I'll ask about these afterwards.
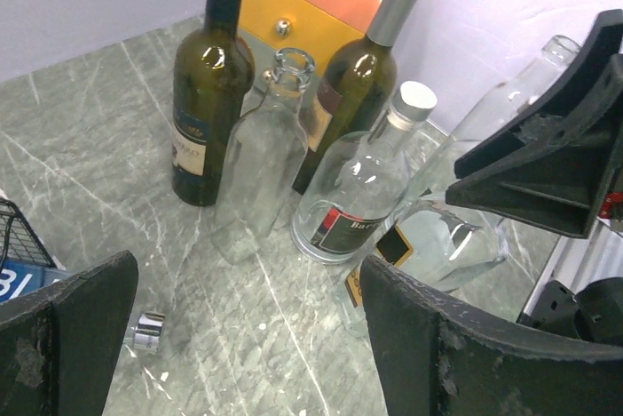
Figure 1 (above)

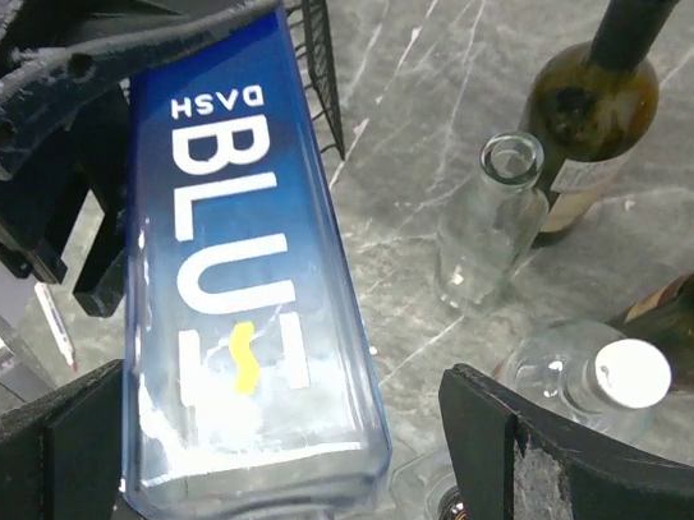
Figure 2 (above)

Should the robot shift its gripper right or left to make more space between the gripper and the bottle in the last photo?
left
